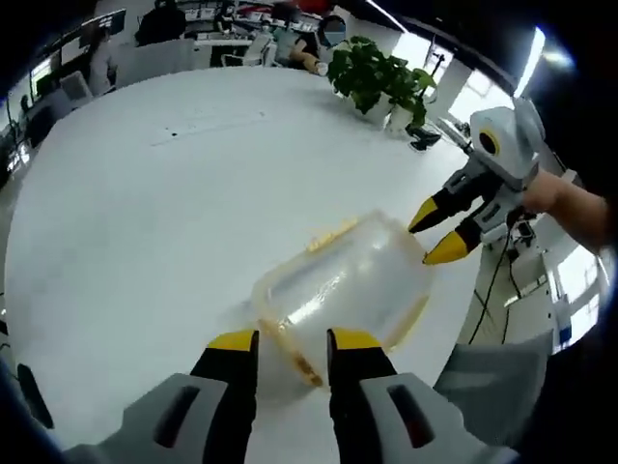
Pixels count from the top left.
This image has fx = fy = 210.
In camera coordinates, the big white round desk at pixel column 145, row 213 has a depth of 211 millimetres.
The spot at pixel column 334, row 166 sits 361 millimetres from the camera.
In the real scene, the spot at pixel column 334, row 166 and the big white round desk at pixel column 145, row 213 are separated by 321 millimetres, point to point.
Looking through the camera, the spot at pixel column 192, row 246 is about 210 millimetres away.
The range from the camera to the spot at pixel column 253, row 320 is 187 millimetres.
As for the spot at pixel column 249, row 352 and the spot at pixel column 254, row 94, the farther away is the spot at pixel column 254, row 94.
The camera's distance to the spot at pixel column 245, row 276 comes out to 210 millimetres.
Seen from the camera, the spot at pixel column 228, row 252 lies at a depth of 219 millimetres.
